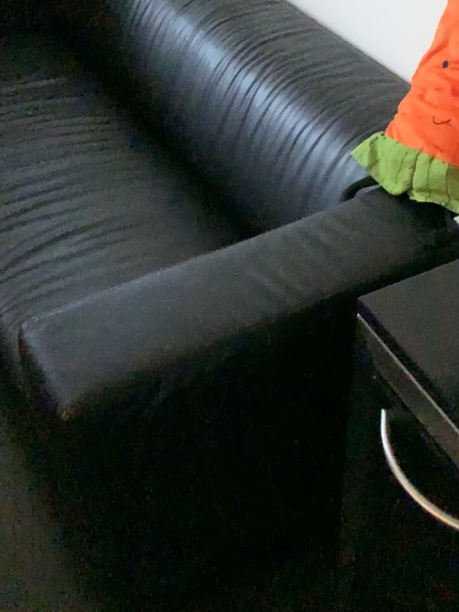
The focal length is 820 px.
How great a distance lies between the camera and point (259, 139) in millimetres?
1585

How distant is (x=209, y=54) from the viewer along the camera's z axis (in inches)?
67.7

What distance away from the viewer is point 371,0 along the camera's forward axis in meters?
1.57

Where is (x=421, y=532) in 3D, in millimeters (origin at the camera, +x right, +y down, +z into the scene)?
(184, 215, 797)

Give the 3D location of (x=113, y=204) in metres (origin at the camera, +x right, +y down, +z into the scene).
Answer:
(-0.24, -0.21, 1.69)

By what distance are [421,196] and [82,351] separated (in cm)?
55

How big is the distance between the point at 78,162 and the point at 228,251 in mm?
710

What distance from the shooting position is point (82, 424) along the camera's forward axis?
104cm

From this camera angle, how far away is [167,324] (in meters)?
1.10

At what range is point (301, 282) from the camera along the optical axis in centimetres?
114

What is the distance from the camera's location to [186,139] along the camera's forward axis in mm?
1809

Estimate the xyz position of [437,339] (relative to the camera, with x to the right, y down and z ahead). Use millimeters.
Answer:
(181, 29, 711)

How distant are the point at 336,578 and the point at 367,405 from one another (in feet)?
2.42

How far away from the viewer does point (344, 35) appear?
1704 millimetres

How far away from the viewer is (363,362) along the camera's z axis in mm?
919
